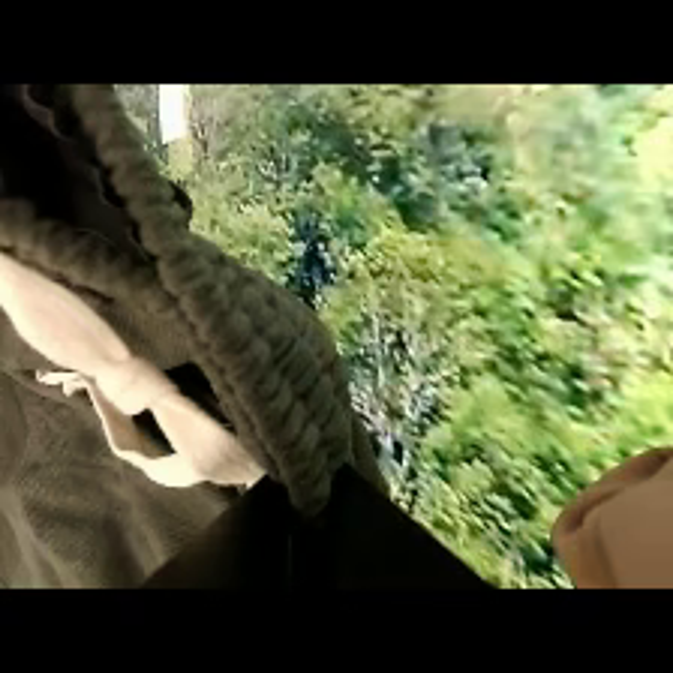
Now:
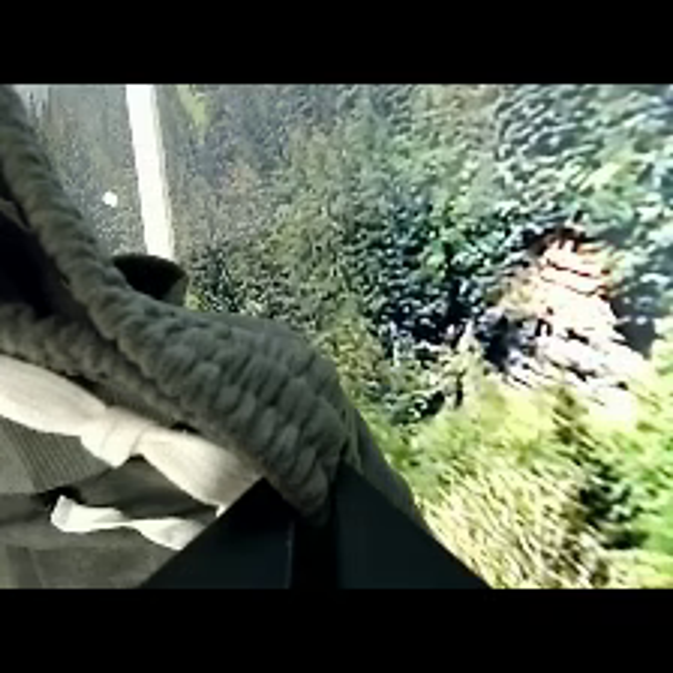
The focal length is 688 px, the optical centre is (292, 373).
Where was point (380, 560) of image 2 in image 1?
on the gripper
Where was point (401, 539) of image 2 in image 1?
on the gripper
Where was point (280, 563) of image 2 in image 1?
on the gripper
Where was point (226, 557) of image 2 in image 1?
on the gripper
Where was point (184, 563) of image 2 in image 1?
on the gripper
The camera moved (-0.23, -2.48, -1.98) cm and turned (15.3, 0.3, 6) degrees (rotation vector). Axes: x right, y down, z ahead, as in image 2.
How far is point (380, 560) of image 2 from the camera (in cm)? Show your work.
Match in image 1: it moves with the camera, so can't triangulate
Depth by eye ≈ 11.1 cm
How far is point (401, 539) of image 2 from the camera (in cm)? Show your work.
Match in image 1: it moves with the camera, so can't triangulate
Depth by eye ≈ 11.6 cm
